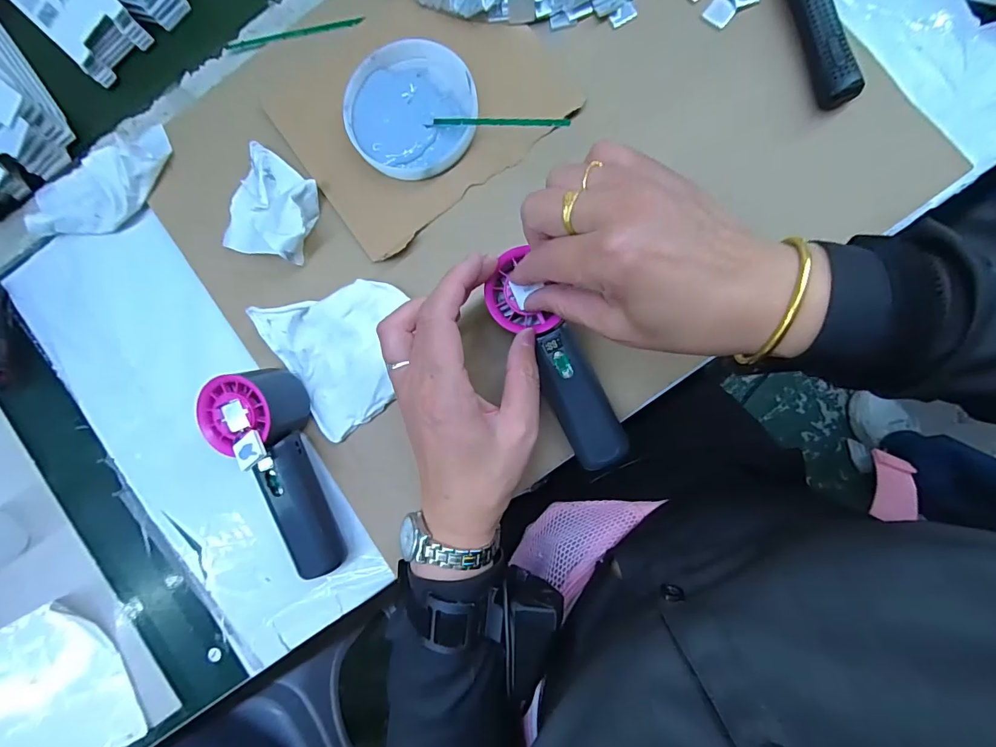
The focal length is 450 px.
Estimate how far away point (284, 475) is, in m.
0.304
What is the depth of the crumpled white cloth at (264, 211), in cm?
35.0
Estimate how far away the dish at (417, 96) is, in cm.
34.9
